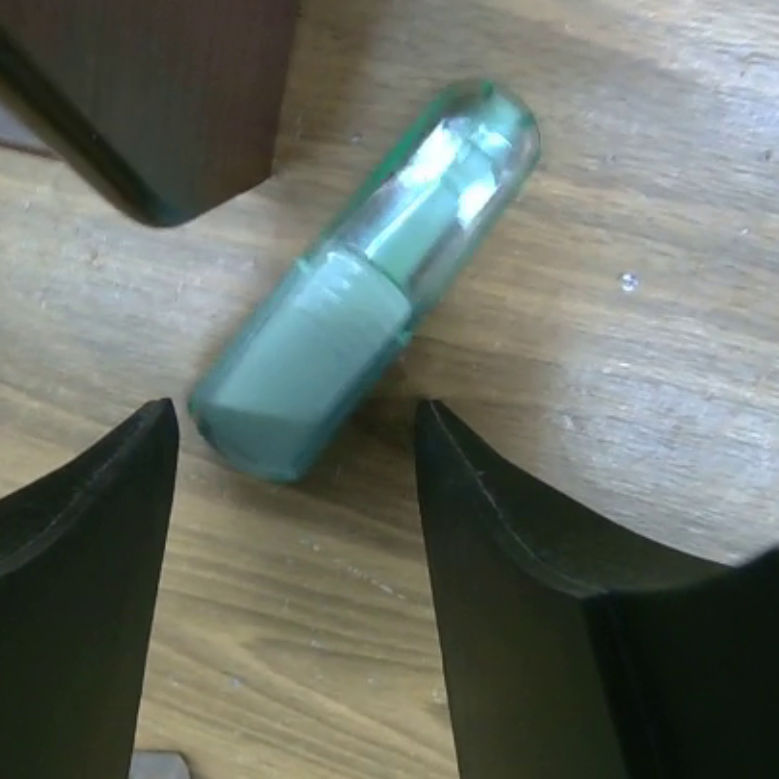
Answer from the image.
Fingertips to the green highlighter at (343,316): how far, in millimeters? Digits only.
26
